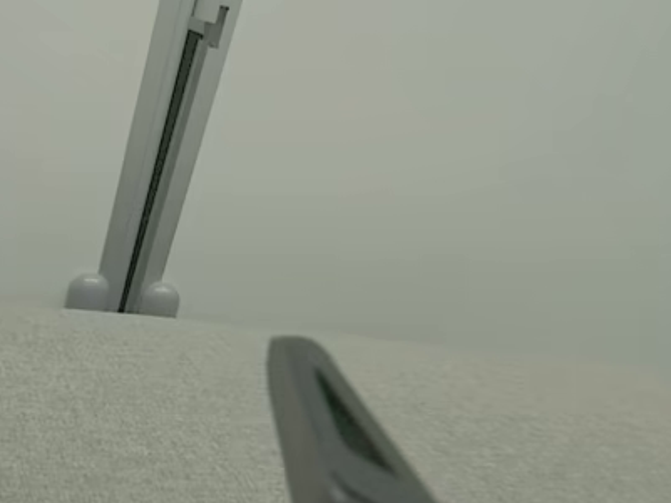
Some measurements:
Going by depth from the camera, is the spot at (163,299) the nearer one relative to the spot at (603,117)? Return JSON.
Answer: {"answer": true}
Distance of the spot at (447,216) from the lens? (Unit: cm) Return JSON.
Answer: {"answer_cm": 88.3}
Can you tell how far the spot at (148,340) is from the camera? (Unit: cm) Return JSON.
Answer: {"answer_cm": 41.9}
